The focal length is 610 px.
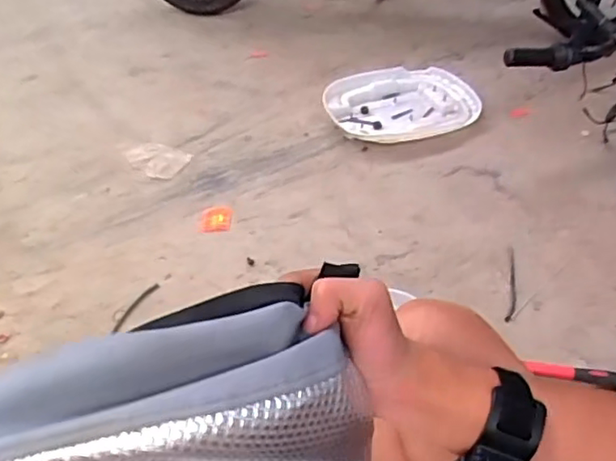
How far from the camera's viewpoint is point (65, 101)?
5.134ft

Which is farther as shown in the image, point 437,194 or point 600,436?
point 437,194

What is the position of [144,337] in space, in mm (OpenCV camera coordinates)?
(-89, 58, 333)

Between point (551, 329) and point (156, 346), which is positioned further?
point (551, 329)

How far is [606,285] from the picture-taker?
42.26 inches

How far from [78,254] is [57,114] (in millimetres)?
520

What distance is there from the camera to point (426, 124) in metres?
1.429

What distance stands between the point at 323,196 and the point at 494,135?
46.7 cm

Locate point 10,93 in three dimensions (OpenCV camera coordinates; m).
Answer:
(-0.749, -0.345, 1.585)

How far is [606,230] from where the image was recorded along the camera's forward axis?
118.9cm

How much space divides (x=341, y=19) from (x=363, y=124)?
66.1 cm

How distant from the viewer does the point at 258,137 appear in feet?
4.712

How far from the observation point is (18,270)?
1.123 m

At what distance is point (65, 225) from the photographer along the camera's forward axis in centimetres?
120.8

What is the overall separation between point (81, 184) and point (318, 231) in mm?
515

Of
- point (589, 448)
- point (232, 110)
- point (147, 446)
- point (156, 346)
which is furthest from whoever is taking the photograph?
point (232, 110)

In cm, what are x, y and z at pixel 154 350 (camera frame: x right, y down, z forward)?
(-8.4, 6.6, 33.4)

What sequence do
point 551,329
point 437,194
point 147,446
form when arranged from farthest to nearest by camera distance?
point 437,194 > point 551,329 > point 147,446

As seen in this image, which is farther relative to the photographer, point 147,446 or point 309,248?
point 309,248

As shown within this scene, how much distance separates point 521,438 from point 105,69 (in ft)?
5.108

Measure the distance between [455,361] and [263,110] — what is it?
1.200 metres

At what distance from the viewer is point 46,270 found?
1.126 metres

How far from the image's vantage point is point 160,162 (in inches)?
53.07
